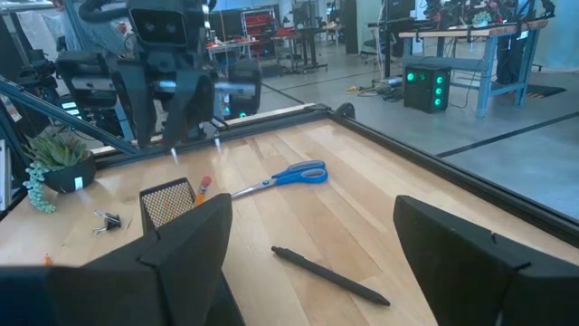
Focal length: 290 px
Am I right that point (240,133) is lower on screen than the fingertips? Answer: no
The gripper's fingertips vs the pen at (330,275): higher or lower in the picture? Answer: higher
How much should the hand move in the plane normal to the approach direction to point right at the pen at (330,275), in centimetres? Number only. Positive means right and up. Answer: (3.2, -16.7)
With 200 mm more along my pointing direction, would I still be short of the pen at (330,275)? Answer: no
